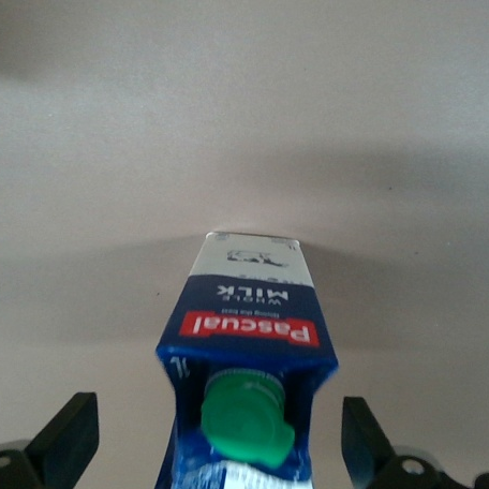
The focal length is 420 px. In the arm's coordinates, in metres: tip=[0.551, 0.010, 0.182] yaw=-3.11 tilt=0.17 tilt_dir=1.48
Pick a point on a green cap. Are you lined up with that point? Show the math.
Green cap: pixel (247, 429)
Where the gripper would land: (220, 419)
Gap right in the image ≈ 0.011 m
Gap up in the image ≈ 0.005 m (measured in the arm's xy plane; from this camera angle, the point appears below the landing spot)
Image right, in the arm's axes = (cos(yaw), sin(yaw)) = (cos(-3.11), sin(-3.11)) = (-1.000, -0.032)
Image up, in the arm's axes = (-sin(yaw), cos(yaw)) = (0.032, -1.000)
Move = gap right × image right + gap up × image up = 0.011 × (-1.000, -0.032) + 0.005 × (0.032, -1.000) = (-0.011, -0.005) m
Target = tip + move = (0.551, 0.010) + (-0.011, -0.005) = (0.540, 0.005) m
Distance to move = √((-0.011)² + (-0.005)²) = 0.012 m
Lined up (within 0.02 m)? 0.012 < 0.02, so yes
